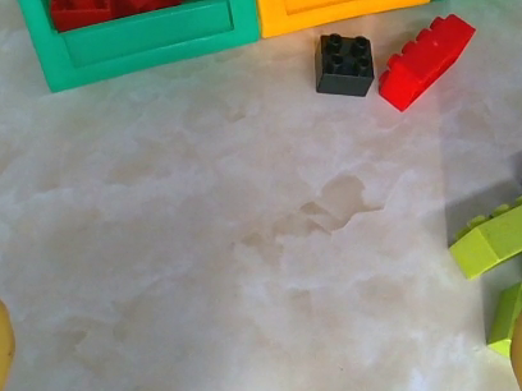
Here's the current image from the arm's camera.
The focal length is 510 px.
To push the black lego @ column 343, row 64 toward the red lego @ column 426, row 63, should I put my hand on the left or right side of the black lego @ column 343, row 64, as seen from the camera?
a: left
b: right
a: left
Moving from the black lego @ column 343, row 64 to the red lego @ column 426, row 63, does the horizontal pixel coordinate increase?
a: yes
b: no
a: yes
